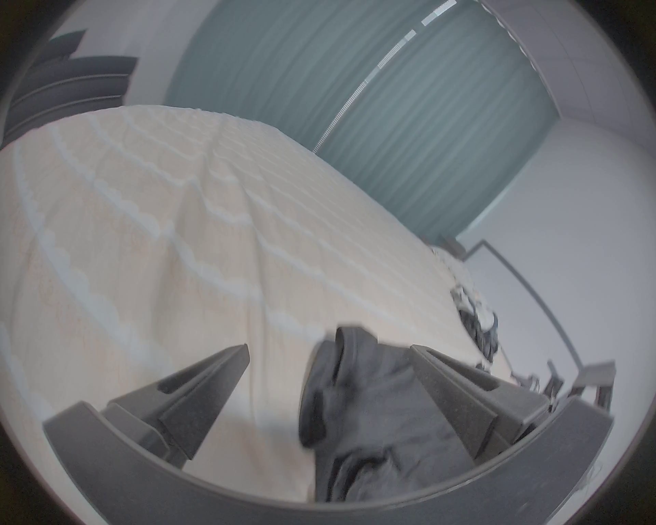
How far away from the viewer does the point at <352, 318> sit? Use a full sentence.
The point at <352, 318> lies at roughly 20.6 cm from the camera.
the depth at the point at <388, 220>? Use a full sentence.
Along the camera's viewing axis, the point at <388, 220> is 95.3 cm out.
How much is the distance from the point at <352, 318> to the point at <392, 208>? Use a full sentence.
The vector from the point at <352, 318> to the point at <392, 208> has a length of 158.0 cm.
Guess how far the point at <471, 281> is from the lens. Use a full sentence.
From the look of it, the point at <471, 281> is 120.0 cm from the camera.
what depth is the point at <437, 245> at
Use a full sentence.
Looking through the camera, the point at <437, 245> is about 170.1 cm away.
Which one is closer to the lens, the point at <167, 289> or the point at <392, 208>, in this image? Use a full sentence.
Between the point at <167, 289> and the point at <392, 208>, the one closer to the camera is the point at <167, 289>.
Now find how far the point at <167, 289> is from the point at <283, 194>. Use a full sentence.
The segment joining the point at <283, 194> and the point at <167, 289> has a length of 26.2 cm.
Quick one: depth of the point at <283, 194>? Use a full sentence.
The camera is separated from the point at <283, 194> by 31.0 cm.
